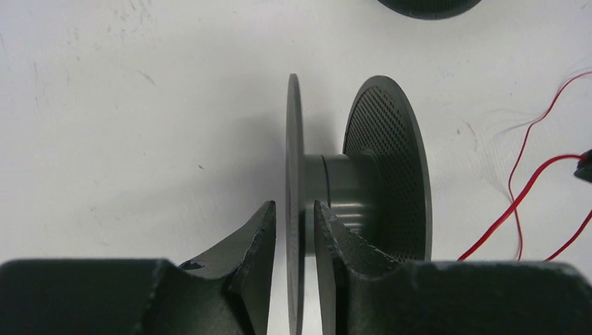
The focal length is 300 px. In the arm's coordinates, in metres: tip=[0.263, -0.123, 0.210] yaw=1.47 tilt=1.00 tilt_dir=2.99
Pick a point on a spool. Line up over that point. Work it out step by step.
Spool: at (368, 181)
Spot straight below the gripper: (283, 207)
Gap right in the image ≈ 0.053 m
Gap up in the image ≈ 0.018 m
Image right, in the arm's axes = (cos(yaw), sin(yaw)) = (cos(1.47), sin(1.47)) = (0.101, 0.995)
Image up, in the arm's axes = (-sin(yaw), cos(yaw)) = (-0.995, 0.101)
Move = gap right × image right + gap up × image up = 0.053 × (0.101, 0.995) + 0.018 × (-0.995, 0.101) = (-0.013, 0.055) m
Goal = tip + move = (0.263, -0.123) + (-0.013, 0.055) = (0.250, -0.068) m
Distance to move = √((-0.013)² + 0.055²) = 0.057 m
Lined up before the move (within 0.02 m)? 0.057 ≥ 0.02, so no
